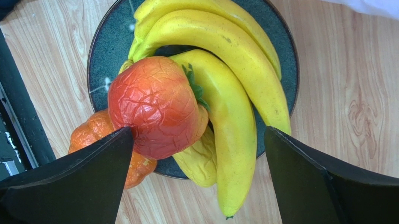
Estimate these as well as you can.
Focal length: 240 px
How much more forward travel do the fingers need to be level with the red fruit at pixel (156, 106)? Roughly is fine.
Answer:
The red fruit at pixel (156, 106): 1 cm.
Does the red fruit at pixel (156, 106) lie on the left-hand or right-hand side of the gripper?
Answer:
Easy: left.
